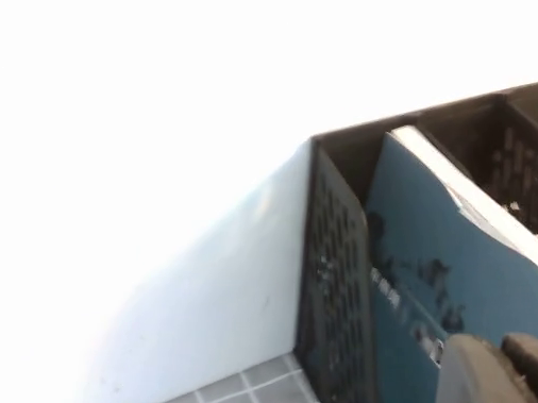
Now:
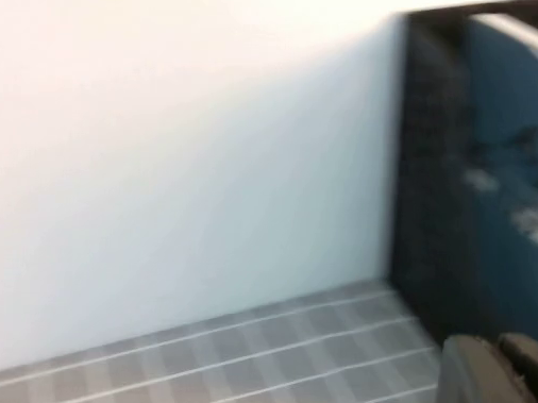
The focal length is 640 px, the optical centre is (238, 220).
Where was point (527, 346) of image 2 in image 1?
on the gripper
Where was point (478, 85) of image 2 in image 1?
[386, 206]
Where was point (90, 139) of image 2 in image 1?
out of view
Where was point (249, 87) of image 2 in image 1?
[145, 216]
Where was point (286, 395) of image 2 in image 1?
out of view
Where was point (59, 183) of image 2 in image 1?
out of view
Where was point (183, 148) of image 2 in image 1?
[77, 278]
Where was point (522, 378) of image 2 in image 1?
on the gripper
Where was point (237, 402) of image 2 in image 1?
out of view
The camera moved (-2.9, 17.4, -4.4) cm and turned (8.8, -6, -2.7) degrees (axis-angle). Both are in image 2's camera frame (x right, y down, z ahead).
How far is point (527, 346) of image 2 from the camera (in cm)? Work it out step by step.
Match in image 1: it moves with the camera, so can't triangulate
Depth ≈ 10.6 cm
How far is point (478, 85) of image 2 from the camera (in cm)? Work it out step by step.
Match in image 1: (386, 206)
Lens distortion: small
Corrected for the turn = (386, 206) rotated by (-8.8, 6, 2.7) degrees = (459, 315)
Parallax in y = 315 - 85 = 230 px
Pixels from centre = 315 - 220 = 95 px
Depth = (focal length * move down - pixels from centre * move ahead) / parallax = (640 * 17.4 - 95 * (-4.4)) / 230 = (11136 - (-418)) / 230 = 11554 / 230 = 50.2 cm
